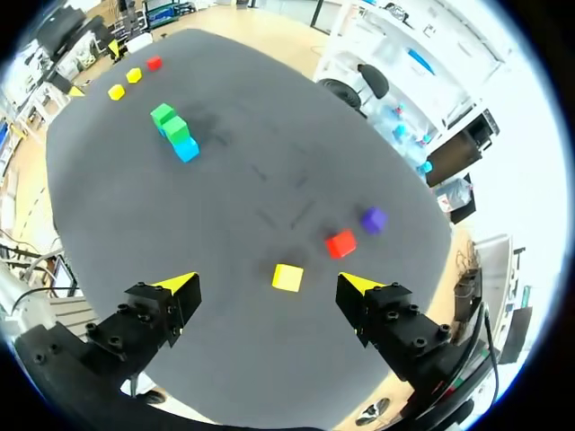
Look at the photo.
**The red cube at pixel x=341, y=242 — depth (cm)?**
25.2 centimetres

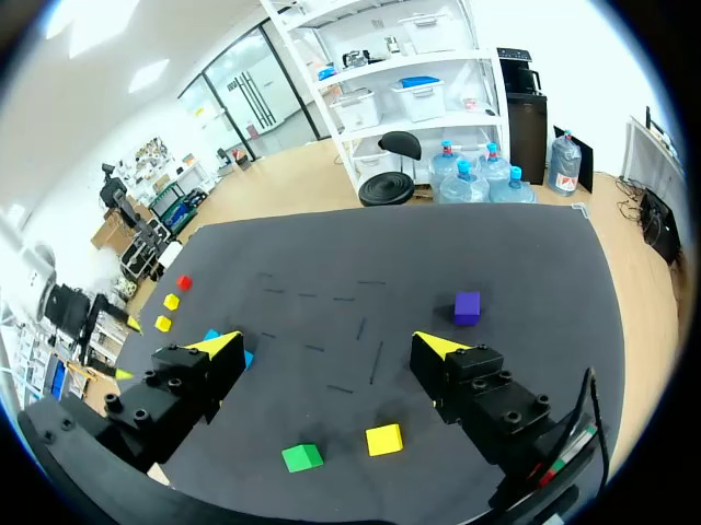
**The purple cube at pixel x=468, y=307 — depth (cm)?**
22.9 centimetres

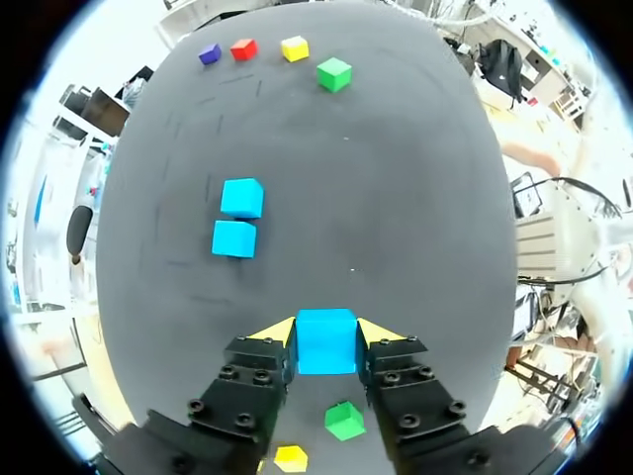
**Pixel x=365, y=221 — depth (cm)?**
19.2 centimetres

